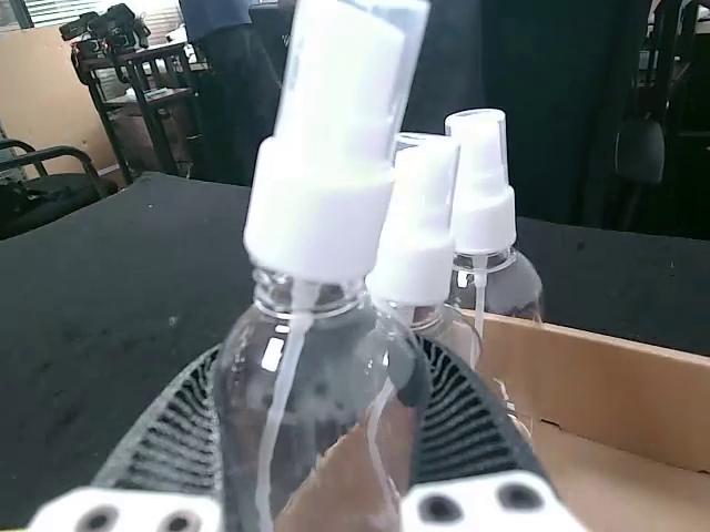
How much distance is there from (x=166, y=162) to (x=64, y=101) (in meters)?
0.760

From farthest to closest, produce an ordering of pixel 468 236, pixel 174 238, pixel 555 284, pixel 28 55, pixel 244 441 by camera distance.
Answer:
1. pixel 28 55
2. pixel 174 238
3. pixel 555 284
4. pixel 468 236
5. pixel 244 441

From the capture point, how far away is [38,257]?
1.474 feet

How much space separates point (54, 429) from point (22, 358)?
0.277 feet

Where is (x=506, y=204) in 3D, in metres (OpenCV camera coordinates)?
(0.051, -0.018, 0.163)

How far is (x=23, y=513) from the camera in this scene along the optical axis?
21.6 centimetres

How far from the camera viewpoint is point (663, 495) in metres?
0.197

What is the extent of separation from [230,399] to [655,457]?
0.196 meters

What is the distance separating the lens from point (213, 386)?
0.104 m

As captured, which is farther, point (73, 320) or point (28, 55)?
point (28, 55)

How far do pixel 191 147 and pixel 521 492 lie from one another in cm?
182.3

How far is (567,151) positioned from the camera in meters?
0.585

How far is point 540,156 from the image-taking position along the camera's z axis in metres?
0.585

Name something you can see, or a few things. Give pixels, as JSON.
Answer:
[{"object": "clear bottle", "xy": [315, 366]}]

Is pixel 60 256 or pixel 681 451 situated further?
pixel 60 256

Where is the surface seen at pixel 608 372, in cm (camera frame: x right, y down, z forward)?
(10.9, 4.7, 21.2)

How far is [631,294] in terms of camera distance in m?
0.292

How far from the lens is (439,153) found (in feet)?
0.430
